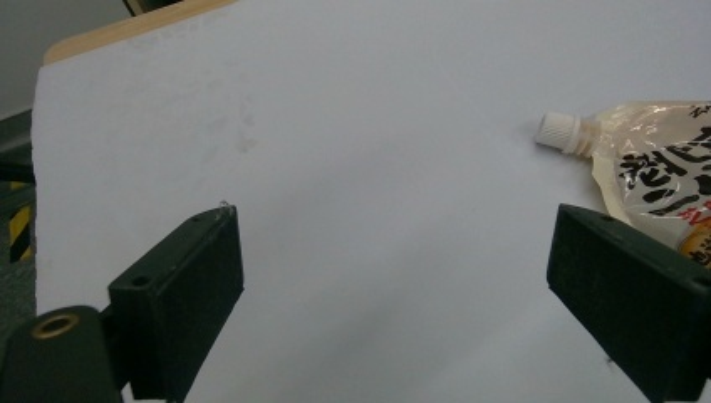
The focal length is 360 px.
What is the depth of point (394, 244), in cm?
17.3
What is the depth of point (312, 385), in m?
0.141
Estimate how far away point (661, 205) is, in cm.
16.4
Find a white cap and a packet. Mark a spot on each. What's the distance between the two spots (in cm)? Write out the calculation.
White cap: at (559, 131), depth ~ 18.8 cm
Packet: at (644, 140), depth ~ 18.4 cm
Difference across the image ~ 4.2 cm
Depth difference = 18.8 - 18.4 = 0.4 cm
Total distance = sqrt(difference across the image**2 + depth difference**2) = sqrt(4.2**2 + 0.4**2) = 4.2 cm
